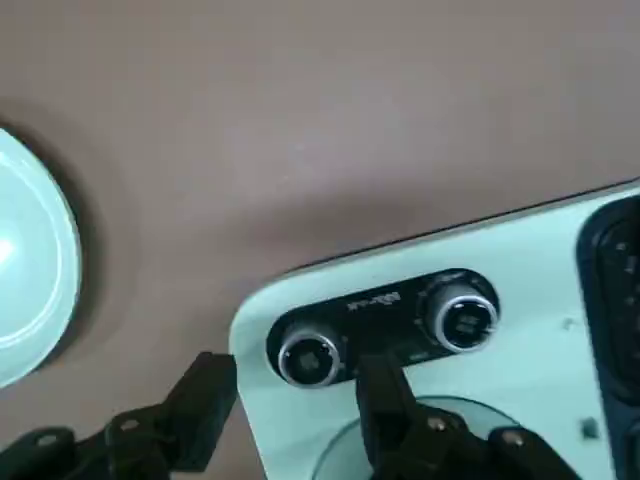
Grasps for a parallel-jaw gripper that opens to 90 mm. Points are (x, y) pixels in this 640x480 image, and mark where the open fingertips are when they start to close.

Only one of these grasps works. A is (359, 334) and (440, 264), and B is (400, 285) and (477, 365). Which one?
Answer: B

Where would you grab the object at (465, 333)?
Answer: [[415, 347], [496, 276]]

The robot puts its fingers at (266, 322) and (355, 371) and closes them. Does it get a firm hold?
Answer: Yes

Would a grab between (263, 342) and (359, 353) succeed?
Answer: Yes

